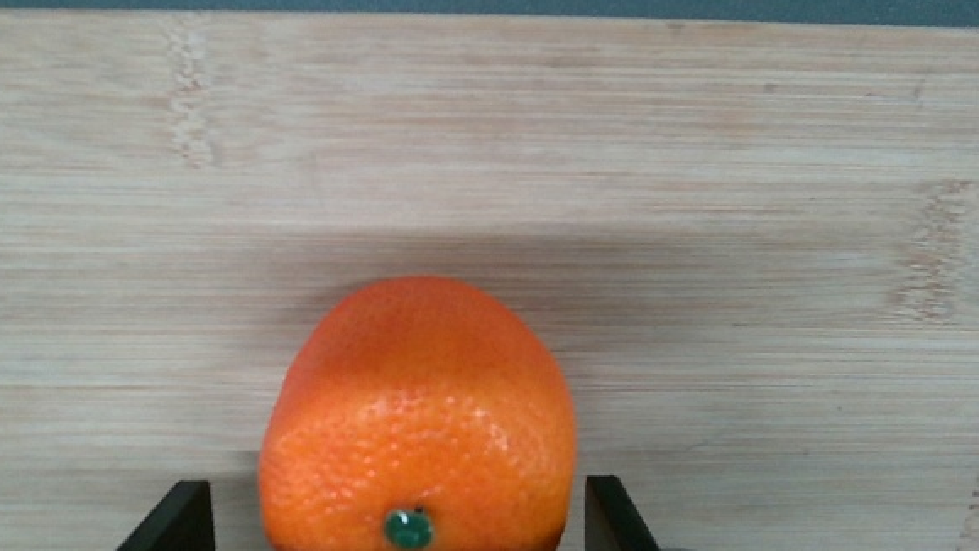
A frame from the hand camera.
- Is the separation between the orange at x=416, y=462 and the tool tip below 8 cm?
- yes
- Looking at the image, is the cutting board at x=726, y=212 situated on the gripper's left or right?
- Right, judging by the image.
